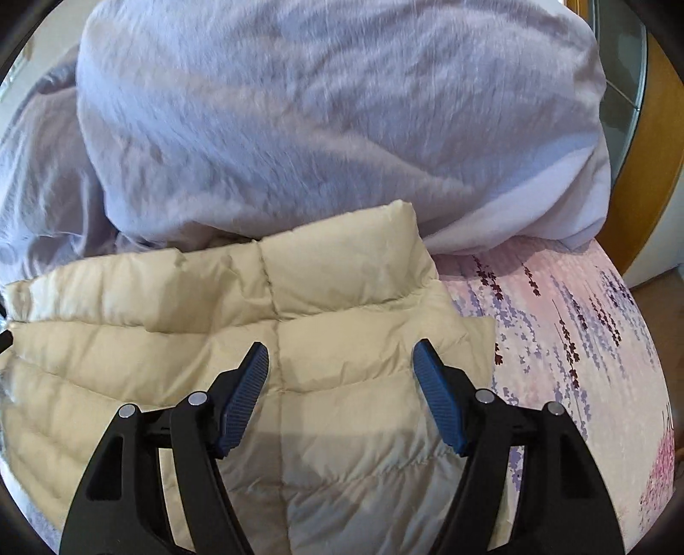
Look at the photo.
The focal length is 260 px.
1. please estimate depth for the surface at column 431, row 383
Measure in inches. Digits only.
3.7
2. Please tell me the depth of the surface at column 246, row 134 as seen from the camera. Measure in inches. Digits only.
5.6
3. So which is further, the surface at column 357, row 193 or the surface at column 373, row 366?
surface at column 357, row 193
